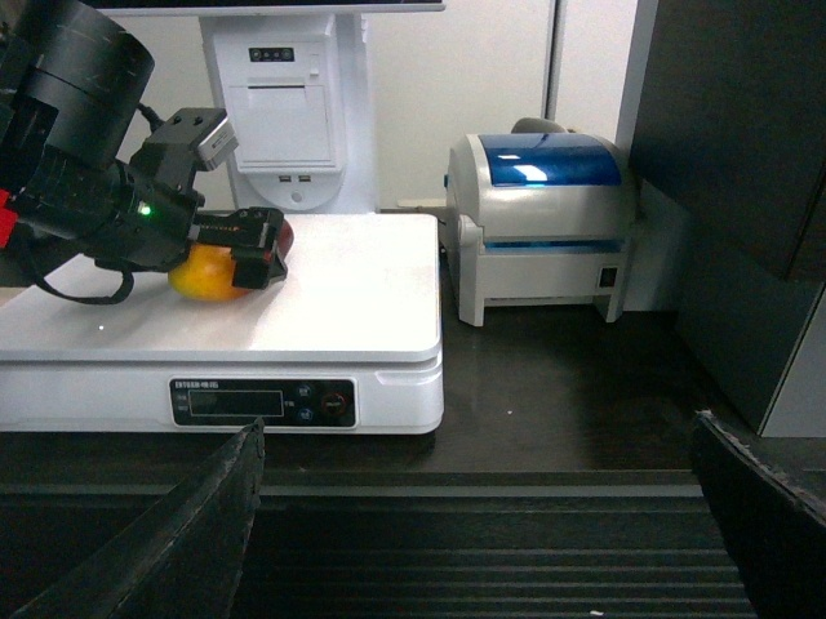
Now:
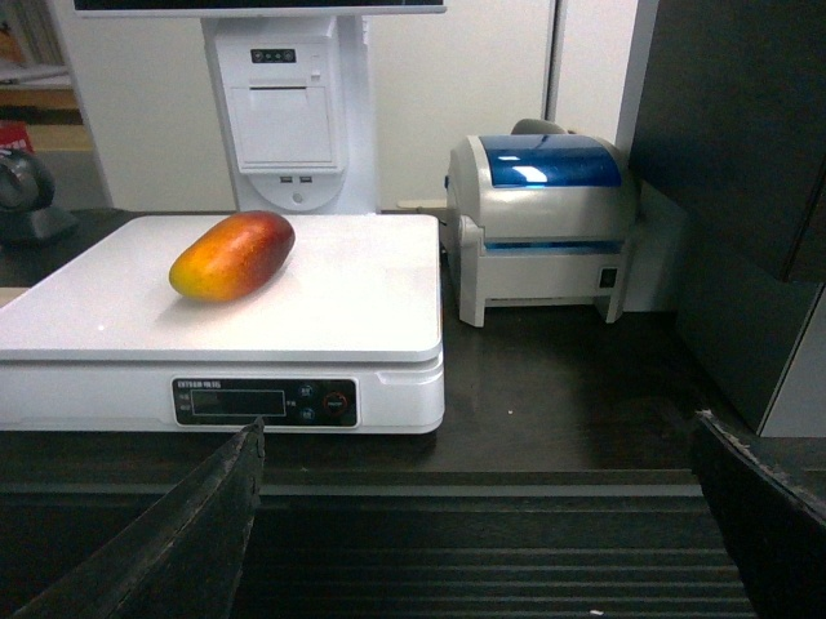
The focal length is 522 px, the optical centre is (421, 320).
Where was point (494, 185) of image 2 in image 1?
[494, 183]
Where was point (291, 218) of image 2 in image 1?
[289, 218]
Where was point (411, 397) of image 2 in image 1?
[409, 398]
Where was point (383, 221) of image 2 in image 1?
[383, 220]
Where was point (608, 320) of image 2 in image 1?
[608, 319]
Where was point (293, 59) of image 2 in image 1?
[292, 58]
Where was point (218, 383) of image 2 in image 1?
[216, 384]
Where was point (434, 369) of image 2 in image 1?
[432, 369]
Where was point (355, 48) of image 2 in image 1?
[354, 46]
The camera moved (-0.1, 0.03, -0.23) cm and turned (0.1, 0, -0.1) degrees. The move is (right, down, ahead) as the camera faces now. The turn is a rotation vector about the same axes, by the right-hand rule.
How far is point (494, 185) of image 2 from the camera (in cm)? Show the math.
In image 1: (494, 183)
Lens distortion: small
Corrected for the turn = (494, 183) rotated by (-0.1, 0, 0.1) degrees = (494, 184)
Parallax in y = 184 - 185 = -1 px, too small to triangulate
Estimated depth ~ 50.9 cm
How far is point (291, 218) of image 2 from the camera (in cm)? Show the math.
In image 1: (289, 218)
Lens distortion: small
Corrected for the turn = (289, 218) rotated by (-0.1, 0, 0.1) degrees = (289, 219)
Parallax in x = 289 - 291 = -2 px, too small to triangulate
Estimated depth ~ 59.9 cm
